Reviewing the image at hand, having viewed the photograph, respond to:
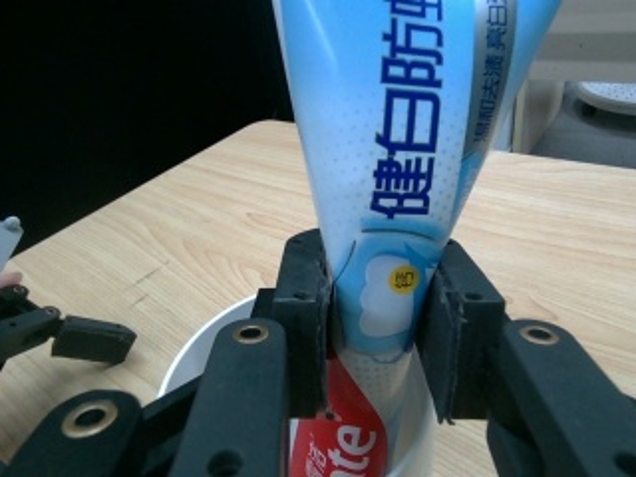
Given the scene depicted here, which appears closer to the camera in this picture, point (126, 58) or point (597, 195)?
point (597, 195)

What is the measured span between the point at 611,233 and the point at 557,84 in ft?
5.468

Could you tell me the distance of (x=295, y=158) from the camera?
0.470m

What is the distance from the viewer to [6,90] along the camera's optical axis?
1.152 meters

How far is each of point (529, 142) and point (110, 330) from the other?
1598 mm

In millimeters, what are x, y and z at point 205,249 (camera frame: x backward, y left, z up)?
(-357, 91, -9)

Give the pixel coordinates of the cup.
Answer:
(199, 352)

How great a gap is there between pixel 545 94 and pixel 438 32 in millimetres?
1756

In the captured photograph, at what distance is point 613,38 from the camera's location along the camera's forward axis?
112.3 centimetres

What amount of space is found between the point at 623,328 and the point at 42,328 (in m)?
0.314

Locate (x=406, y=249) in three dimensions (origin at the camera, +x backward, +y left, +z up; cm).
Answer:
(-7.9, -1.6, -0.2)

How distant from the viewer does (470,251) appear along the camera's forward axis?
0.295 m

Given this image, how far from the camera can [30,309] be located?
25.0cm

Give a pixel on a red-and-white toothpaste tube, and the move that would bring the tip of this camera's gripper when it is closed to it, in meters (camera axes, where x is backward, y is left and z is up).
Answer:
(338, 440), offset (0.020, 0.008, -0.037)

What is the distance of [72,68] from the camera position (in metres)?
1.247

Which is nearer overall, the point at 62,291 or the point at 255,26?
the point at 62,291

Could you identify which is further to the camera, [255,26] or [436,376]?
[255,26]

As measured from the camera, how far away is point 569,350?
6.6 centimetres

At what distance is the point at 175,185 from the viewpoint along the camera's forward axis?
0.466 meters
